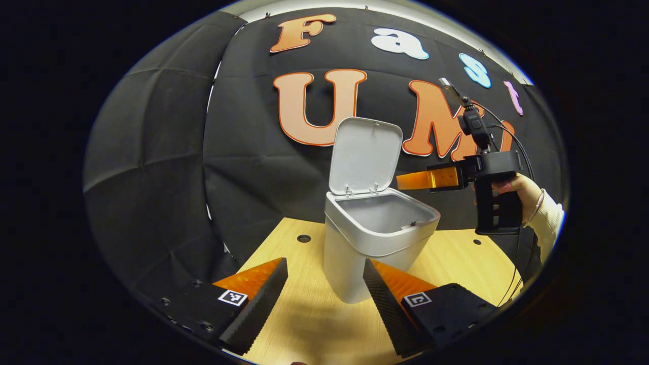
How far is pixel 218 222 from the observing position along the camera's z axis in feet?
2.31

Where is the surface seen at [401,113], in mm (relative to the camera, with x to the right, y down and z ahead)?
(261, -283, 452)

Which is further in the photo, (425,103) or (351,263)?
(425,103)

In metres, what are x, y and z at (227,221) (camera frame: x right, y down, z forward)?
(-0.487, 0.195, 0.699)

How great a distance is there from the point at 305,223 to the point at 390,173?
45.9 centimetres

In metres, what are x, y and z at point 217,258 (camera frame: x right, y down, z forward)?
(-0.580, 0.441, 0.659)

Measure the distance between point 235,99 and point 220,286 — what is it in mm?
707

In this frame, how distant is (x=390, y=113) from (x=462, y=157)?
0.34m

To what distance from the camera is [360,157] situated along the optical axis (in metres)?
0.38

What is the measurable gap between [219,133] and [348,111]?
52.6cm

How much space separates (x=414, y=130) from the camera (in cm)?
46.4

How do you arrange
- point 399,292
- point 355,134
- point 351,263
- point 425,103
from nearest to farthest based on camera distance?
point 399,292 < point 351,263 < point 355,134 < point 425,103

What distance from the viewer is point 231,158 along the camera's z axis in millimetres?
585

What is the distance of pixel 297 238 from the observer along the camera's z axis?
61.6 cm

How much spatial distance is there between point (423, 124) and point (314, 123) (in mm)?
385

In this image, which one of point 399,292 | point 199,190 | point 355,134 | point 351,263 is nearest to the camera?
point 399,292

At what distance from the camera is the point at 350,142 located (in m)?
0.35

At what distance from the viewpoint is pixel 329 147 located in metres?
0.55

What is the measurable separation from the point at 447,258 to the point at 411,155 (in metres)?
0.48

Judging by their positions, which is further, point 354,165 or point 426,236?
point 354,165

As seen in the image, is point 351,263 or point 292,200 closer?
point 351,263

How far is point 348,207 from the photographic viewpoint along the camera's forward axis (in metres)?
0.42

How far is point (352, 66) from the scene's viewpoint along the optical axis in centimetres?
41.3
